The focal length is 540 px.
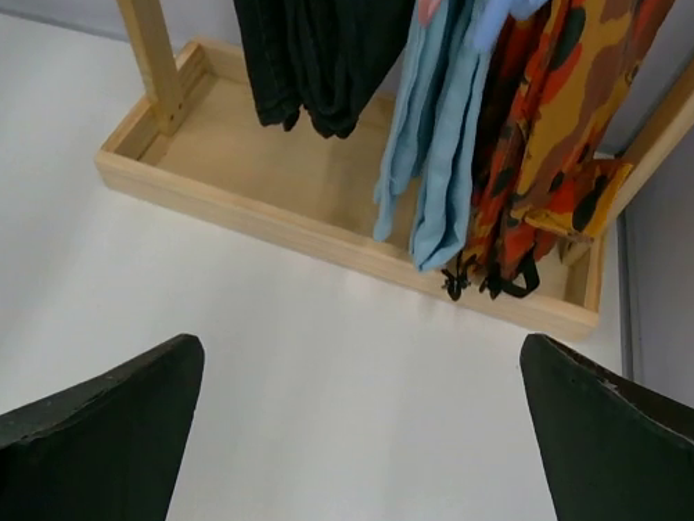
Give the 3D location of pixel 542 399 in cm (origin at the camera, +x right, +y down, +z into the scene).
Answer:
(4.8, 3.4, 13.1)

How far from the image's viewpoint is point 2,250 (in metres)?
0.60

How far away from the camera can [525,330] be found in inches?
23.11

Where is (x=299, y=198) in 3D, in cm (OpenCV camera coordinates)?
(-5.6, -7.4, 65.4)

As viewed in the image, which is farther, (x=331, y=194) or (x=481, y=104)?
(x=331, y=194)

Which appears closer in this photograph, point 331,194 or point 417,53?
point 417,53

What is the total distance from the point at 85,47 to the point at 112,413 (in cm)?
81.0

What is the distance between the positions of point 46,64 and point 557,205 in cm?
69.2

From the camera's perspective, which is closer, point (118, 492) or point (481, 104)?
point (118, 492)

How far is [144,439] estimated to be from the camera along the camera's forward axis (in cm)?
11.2

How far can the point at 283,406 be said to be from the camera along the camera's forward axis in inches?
20.78

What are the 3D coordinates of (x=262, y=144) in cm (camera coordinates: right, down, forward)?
(-10.6, -14.6, 69.4)

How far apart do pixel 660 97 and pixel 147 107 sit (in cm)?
64.3

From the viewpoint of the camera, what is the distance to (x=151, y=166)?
0.61m

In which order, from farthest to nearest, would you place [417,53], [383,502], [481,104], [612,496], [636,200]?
[636,200], [383,502], [481,104], [417,53], [612,496]

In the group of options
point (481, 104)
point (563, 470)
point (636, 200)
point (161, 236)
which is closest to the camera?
point (563, 470)

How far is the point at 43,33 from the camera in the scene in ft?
2.55

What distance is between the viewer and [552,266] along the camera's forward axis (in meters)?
0.63

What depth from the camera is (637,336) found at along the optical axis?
24.06 inches

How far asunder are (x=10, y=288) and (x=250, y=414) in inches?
11.28

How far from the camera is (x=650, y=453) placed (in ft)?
0.26

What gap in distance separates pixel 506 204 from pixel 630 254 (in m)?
0.33

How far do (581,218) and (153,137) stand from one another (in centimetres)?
50.5
